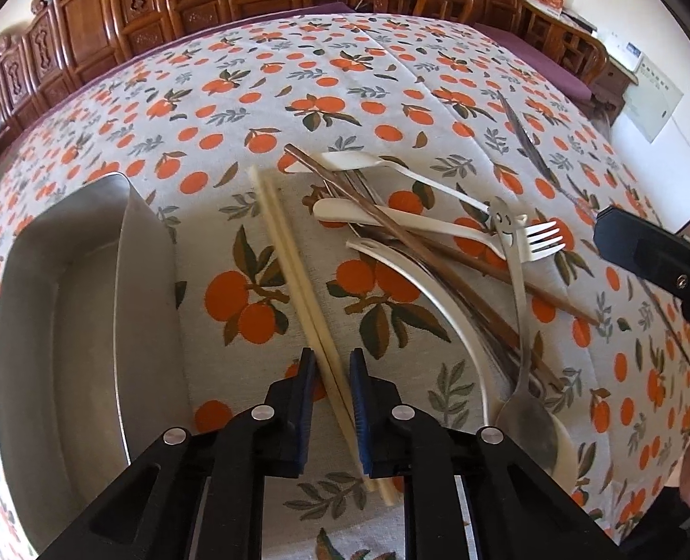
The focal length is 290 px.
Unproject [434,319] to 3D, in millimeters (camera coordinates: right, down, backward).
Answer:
(45, 20, -140)

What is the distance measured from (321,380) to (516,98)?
0.367m

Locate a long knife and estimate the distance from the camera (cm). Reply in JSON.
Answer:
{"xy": [527, 140], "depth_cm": 21.3}

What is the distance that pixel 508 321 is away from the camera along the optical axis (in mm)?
140

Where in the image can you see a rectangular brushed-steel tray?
[75, 295]

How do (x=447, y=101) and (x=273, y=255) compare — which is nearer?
(x=273, y=255)

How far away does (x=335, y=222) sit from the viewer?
0.161m

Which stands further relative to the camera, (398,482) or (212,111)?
(212,111)

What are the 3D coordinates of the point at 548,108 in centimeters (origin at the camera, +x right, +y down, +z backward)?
(26.6, -22.3, -25.6)

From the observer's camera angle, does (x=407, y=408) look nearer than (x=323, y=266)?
Yes

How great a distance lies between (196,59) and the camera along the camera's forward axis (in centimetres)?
27.6

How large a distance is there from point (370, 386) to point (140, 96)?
0.407 metres

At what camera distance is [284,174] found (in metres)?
0.175

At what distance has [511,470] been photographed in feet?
0.170

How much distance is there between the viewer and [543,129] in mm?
229

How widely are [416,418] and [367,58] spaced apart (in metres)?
0.349

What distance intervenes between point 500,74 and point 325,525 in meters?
0.494

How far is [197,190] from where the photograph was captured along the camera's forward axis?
0.555 feet

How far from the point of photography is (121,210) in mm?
128
